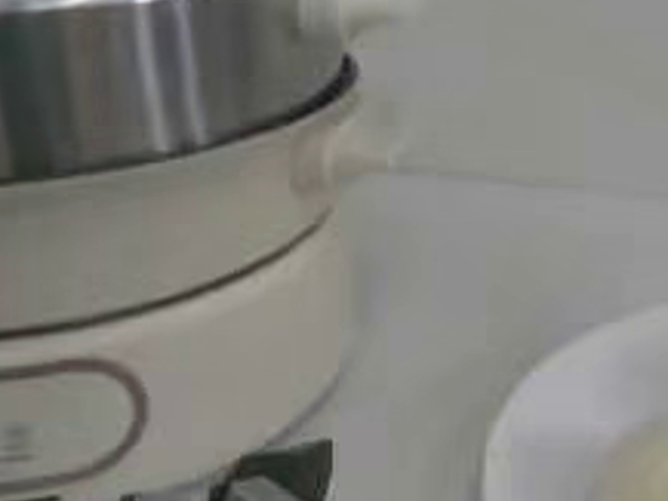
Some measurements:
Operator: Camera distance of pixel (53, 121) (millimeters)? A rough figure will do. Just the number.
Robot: 354
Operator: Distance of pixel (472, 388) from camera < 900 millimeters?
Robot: Yes
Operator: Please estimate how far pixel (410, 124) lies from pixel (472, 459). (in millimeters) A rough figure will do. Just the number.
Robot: 363
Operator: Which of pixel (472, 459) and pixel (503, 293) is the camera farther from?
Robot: pixel (503, 293)
